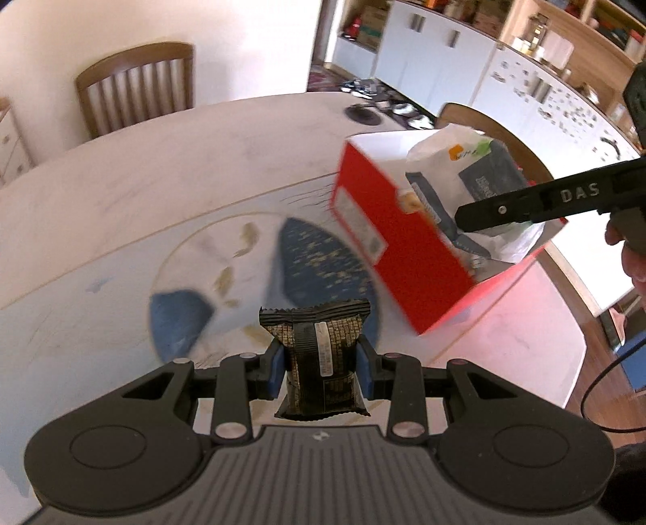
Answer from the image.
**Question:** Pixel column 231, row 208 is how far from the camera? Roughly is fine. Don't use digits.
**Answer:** fifteen inches

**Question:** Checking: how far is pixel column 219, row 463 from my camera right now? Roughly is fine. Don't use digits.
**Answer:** two inches

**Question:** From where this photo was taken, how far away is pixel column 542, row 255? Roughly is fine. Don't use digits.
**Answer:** sixty-four inches

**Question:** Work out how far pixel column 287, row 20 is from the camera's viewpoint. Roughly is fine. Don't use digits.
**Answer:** thirty-seven inches

